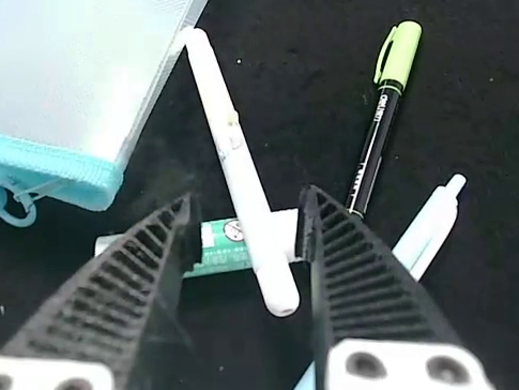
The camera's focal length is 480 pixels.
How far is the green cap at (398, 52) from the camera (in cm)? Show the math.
Physical size: about 1.6 cm
Edges: (381, 48), (413, 57)
Size in pixels = sqrt((413 - 381)^2 + (57 - 48)^2) = 33 px
Depth = focal length * physical size / size in pixels = 480 * 1.6 / 33 = 23.3 cm
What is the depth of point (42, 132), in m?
0.195
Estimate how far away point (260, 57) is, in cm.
23.0
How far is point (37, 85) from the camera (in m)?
0.205
